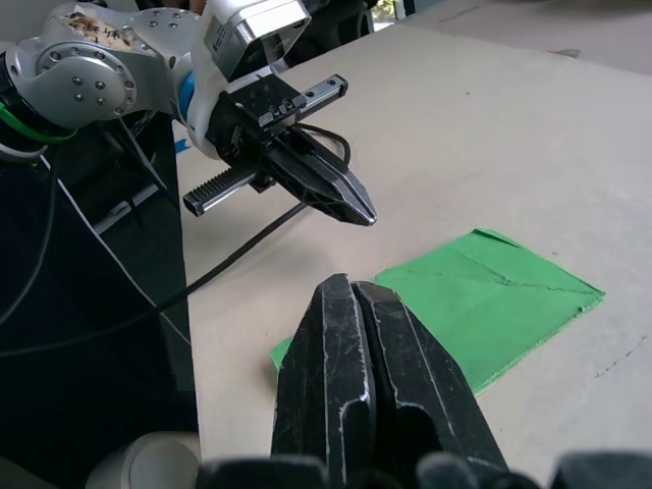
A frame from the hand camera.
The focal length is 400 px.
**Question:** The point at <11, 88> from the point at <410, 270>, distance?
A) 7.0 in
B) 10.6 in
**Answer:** B)

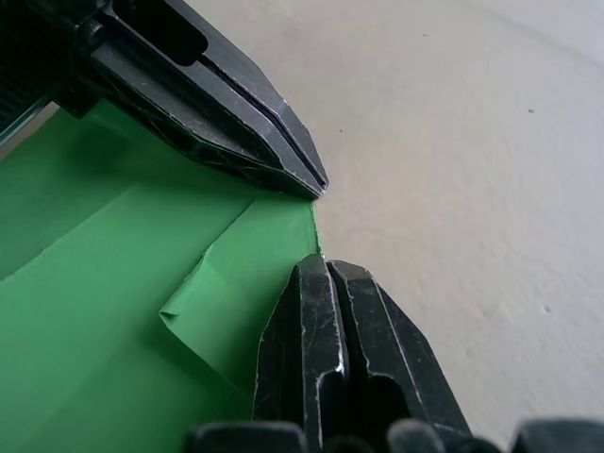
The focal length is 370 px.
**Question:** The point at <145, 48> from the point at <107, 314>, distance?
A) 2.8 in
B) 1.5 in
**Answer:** A)

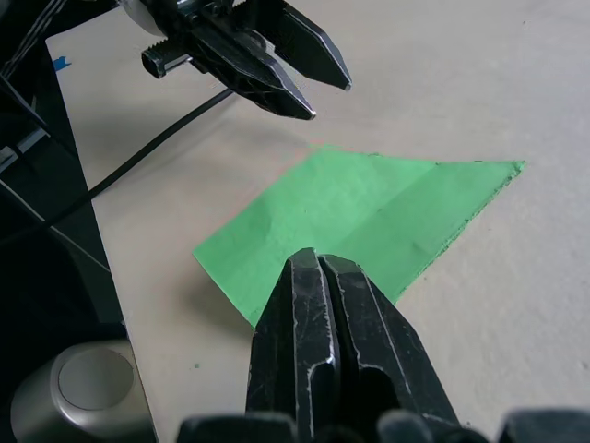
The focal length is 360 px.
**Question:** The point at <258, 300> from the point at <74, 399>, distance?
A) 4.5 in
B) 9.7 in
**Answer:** B)

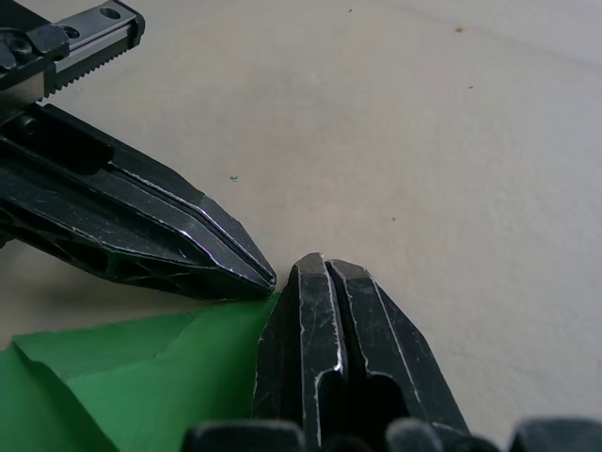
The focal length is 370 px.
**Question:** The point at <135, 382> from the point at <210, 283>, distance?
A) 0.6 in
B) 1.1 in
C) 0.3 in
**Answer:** B)

